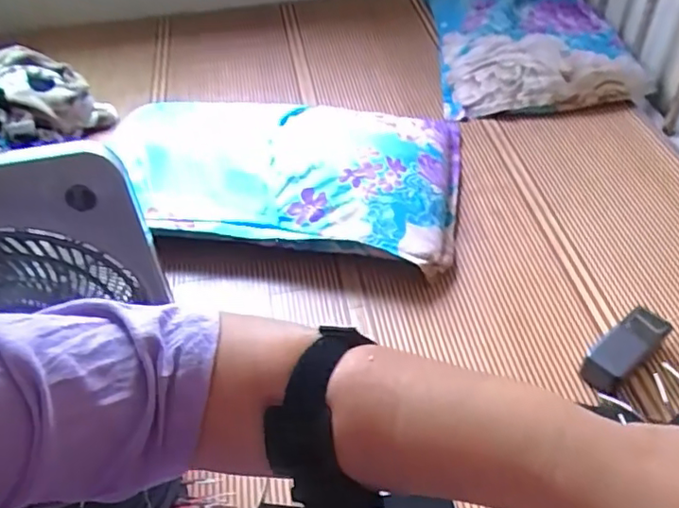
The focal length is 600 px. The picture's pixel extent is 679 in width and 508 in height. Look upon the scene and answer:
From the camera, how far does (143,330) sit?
0.281 meters

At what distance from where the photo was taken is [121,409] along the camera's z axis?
0.269m

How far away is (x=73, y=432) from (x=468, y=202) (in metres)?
0.928

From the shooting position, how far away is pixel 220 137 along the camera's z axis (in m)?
1.187

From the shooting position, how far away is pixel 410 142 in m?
1.055

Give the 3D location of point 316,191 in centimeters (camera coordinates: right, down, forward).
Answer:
(-3.8, -10.3, 98.7)

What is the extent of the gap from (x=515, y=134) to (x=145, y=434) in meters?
1.073

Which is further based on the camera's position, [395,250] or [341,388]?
[395,250]

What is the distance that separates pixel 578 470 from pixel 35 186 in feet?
1.925

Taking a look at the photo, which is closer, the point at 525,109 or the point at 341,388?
the point at 341,388

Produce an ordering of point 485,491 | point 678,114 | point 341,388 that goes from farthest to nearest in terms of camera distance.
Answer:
point 678,114, point 341,388, point 485,491

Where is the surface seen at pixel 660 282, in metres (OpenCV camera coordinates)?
(0.564, 0.051, 1.061)

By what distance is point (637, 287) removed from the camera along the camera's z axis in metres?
1.077

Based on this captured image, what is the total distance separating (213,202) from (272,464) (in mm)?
823

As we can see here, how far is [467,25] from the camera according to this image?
55.05 inches

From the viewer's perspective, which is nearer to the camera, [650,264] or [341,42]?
[650,264]

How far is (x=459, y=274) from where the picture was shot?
3.177 feet

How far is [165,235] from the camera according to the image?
0.978 m

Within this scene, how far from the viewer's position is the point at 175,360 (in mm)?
287

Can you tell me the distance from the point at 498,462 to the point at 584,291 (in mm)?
879

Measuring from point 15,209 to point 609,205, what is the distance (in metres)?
1.007

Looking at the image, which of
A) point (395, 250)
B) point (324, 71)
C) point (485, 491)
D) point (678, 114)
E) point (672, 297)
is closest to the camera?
point (485, 491)

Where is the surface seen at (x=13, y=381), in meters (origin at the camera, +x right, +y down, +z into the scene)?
(-0.132, 0.052, 0.244)
